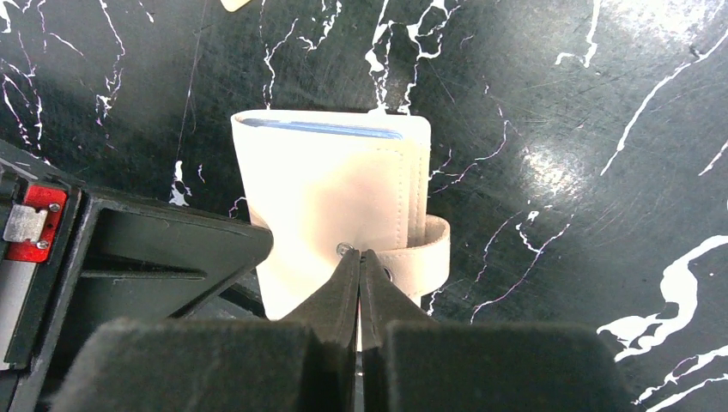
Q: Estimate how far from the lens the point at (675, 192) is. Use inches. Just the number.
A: 5.1
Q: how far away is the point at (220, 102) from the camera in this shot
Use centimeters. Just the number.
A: 15.7
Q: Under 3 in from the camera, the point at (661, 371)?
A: Nope.
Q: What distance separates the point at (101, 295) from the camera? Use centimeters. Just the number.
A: 11.7
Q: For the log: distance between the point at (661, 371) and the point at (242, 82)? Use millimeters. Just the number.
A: 222
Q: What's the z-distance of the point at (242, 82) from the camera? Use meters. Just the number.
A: 0.151
